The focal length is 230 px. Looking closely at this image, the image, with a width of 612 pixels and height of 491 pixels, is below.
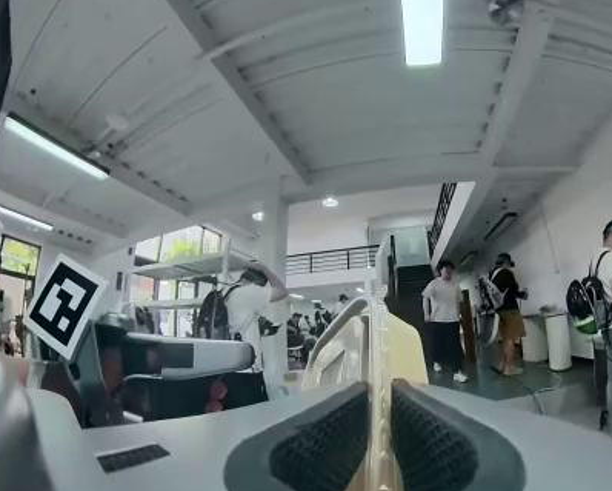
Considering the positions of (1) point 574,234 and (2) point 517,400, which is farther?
(1) point 574,234

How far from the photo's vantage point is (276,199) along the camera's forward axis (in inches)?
118.04

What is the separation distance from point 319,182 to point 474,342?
11.962 ft

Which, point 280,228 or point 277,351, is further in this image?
point 280,228

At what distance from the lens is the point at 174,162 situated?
2.819 m

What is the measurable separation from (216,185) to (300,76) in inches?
79.70

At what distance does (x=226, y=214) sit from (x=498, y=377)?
4.385 metres

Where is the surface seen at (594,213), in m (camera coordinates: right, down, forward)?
(3.101, -0.475, 1.305)

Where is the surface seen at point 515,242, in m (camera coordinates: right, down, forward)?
(3.951, -0.142, 3.270)

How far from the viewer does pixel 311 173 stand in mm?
2904

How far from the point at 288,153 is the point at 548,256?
3922 millimetres

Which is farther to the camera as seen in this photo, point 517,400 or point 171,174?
point 171,174

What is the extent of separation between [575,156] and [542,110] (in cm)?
105.4

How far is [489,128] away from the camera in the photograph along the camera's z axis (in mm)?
1721

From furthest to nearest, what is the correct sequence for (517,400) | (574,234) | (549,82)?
(574,234), (517,400), (549,82)

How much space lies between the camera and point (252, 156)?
106.33 inches

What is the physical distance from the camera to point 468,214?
9.952 ft

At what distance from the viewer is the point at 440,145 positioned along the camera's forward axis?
2.161 meters

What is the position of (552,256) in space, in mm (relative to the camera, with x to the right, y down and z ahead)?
(3513, 83, 2143)

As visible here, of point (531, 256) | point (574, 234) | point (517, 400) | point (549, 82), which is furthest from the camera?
point (531, 256)

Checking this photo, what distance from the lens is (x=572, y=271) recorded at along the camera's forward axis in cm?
169.8

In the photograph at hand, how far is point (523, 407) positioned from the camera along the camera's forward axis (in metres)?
1.228

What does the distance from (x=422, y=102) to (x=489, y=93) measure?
24.36 inches
